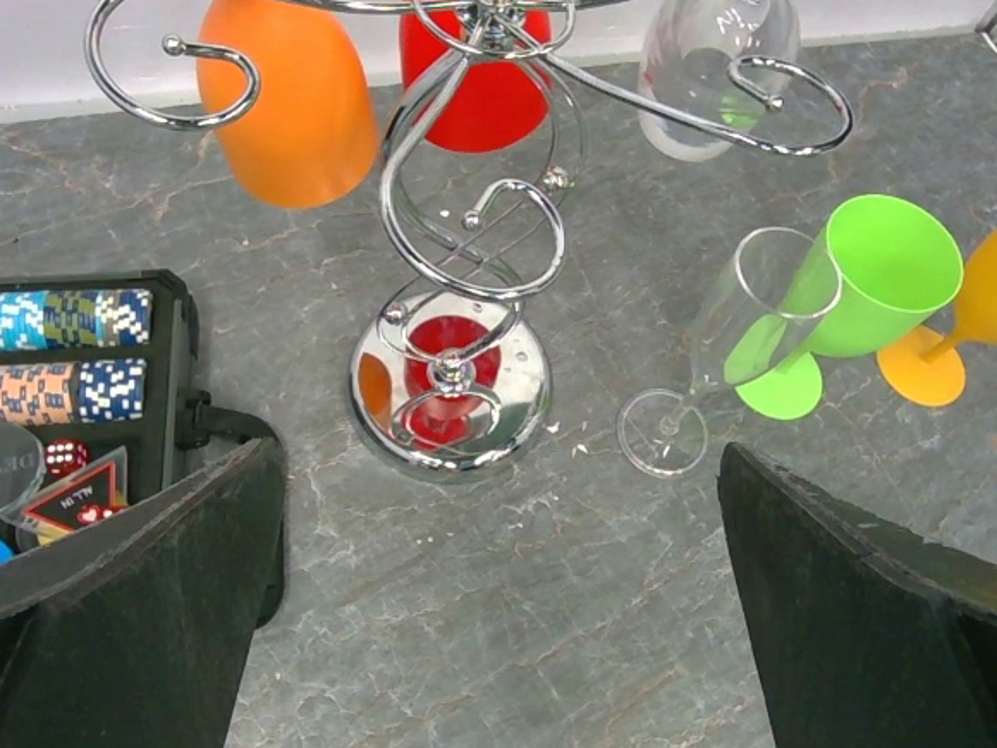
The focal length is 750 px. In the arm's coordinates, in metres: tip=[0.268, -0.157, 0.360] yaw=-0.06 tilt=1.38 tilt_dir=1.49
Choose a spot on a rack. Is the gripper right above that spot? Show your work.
Rack: at (449, 404)
Spot straight below the gripper: (444, 674)
Error right in the image ≈ -0.004 m
Error up in the image ≈ 0.170 m
Image right, in the arm's axes = (cos(yaw), sin(yaw)) = (cos(-0.06), sin(-0.06)) = (0.998, -0.060)
Image up, in the arm's axes = (-sin(yaw), cos(yaw)) = (0.060, 0.998)
Move = error right · image right + error up · image up = -0.004 · (0.998, -0.060) + 0.170 · (0.060, 0.998) = (0.006, 0.170) m
New position = tip + move = (0.268, -0.157) + (0.006, 0.170) = (0.274, 0.013) m
Length of the move = √(0.006² + 0.170²) = 0.170 m
Lined up (within 0.02 m)? 0.170 ≥ 0.02, so no
